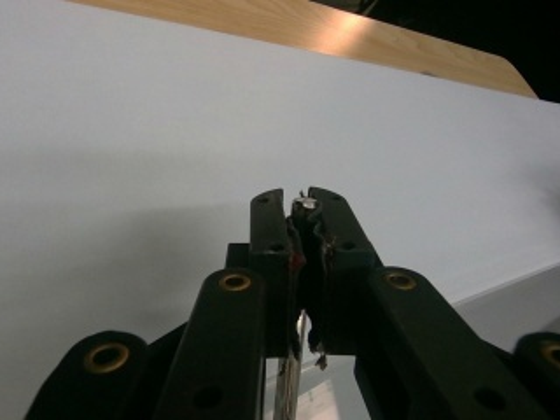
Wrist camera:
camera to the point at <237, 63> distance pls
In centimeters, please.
Roughly 19.3 centimeters
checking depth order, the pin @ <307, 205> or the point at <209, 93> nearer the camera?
The pin @ <307, 205>
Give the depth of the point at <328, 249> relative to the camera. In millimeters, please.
Roughly 83 millimeters
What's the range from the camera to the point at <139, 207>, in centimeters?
Roughly 12.8 centimeters
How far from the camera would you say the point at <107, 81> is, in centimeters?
Roughly 14.6 centimeters
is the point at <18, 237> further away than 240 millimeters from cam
Nope
